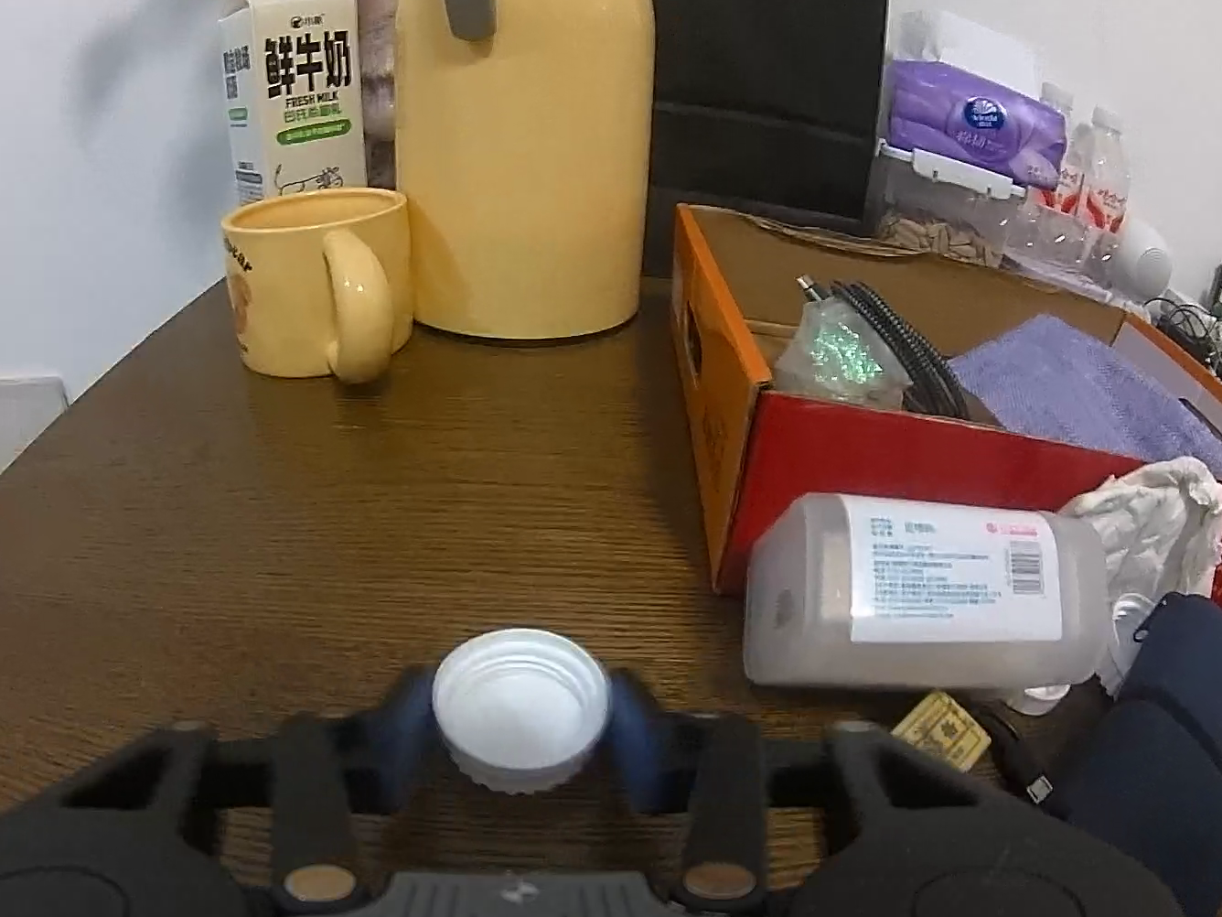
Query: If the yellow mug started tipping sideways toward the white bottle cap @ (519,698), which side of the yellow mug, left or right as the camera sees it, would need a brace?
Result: Right.
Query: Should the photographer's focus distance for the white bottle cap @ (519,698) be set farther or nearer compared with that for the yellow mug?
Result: Nearer.
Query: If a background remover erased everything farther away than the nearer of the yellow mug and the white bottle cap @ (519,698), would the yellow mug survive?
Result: No.
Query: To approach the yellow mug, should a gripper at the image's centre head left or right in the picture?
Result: Left.
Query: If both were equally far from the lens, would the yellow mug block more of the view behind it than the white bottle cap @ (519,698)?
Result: Yes.
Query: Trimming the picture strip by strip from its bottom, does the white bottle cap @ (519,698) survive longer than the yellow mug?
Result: No.
